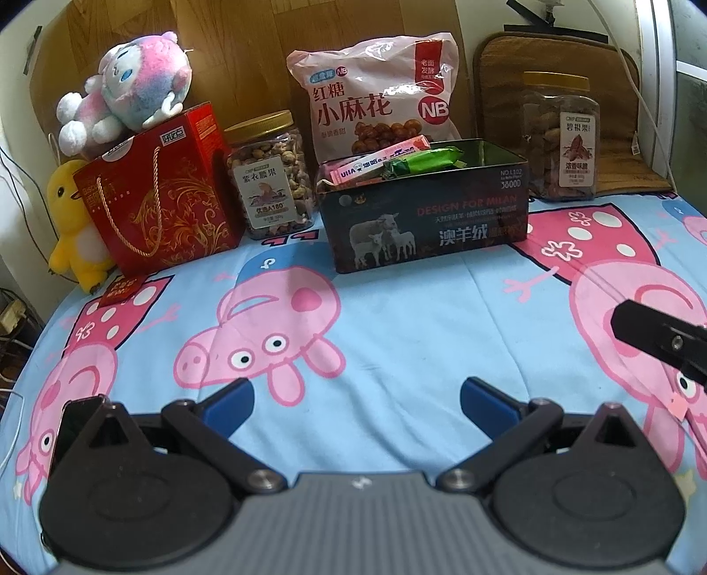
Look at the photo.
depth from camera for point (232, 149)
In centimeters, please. 35.3 centimeters.
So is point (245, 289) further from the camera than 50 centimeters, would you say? No.
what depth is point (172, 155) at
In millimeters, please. 322 millimeters.
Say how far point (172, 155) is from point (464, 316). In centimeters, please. 37.1 centimeters.
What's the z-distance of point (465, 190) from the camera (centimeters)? 27.3 centimeters.
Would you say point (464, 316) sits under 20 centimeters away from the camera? No.
